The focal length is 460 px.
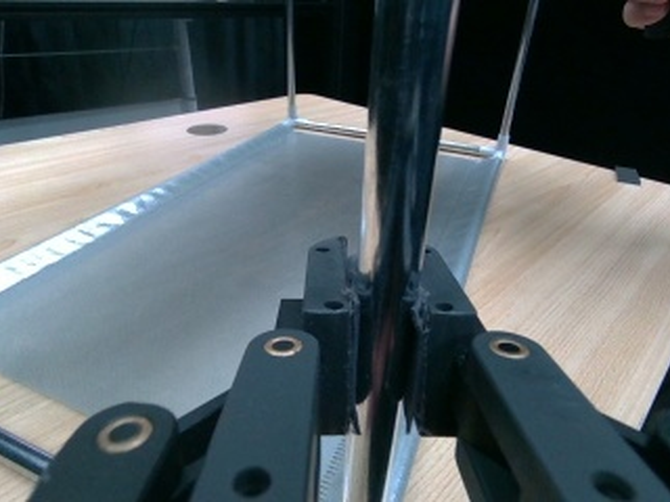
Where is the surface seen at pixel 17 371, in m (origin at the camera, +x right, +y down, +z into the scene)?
(-0.153, 0.058, 0.214)

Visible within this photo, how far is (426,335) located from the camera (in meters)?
0.078

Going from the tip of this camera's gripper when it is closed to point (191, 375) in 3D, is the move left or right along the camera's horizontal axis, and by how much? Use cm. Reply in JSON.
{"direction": "left", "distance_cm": 7.7}

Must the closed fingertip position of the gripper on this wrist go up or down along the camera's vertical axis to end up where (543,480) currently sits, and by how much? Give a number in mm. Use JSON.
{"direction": "down", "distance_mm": 17}

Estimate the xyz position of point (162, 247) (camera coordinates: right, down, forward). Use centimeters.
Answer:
(-12.2, -0.2, 31.8)

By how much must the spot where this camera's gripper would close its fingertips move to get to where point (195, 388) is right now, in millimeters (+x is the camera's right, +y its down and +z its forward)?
(-73, 57, 98)

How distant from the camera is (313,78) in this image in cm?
155.0

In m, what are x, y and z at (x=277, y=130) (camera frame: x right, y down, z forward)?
(-0.073, -0.151, 0.569)

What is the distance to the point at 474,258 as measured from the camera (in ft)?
1.073

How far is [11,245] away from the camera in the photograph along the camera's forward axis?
0.309 m

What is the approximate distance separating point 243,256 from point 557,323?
203 millimetres

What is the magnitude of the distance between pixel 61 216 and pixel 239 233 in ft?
0.473

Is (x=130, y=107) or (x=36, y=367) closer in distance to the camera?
(x=36, y=367)

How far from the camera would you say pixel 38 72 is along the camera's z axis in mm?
1588

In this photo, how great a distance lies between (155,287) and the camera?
0.277 metres

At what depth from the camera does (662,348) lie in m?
0.253

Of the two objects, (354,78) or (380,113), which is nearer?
(380,113)

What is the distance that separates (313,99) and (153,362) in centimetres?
59.0

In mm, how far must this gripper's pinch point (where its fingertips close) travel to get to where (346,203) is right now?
287

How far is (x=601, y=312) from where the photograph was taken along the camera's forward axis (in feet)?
0.916

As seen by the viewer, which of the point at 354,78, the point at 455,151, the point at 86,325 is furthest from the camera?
the point at 354,78

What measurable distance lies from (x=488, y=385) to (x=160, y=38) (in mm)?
2074

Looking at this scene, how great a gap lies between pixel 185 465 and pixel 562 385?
5.4 centimetres

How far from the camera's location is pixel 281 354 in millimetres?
70

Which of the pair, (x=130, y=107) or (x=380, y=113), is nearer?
(x=380, y=113)

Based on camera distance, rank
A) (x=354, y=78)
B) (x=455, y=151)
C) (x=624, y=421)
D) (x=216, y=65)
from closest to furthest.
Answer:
(x=624, y=421) → (x=455, y=151) → (x=354, y=78) → (x=216, y=65)

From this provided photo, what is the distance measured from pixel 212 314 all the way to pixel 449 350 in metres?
0.202
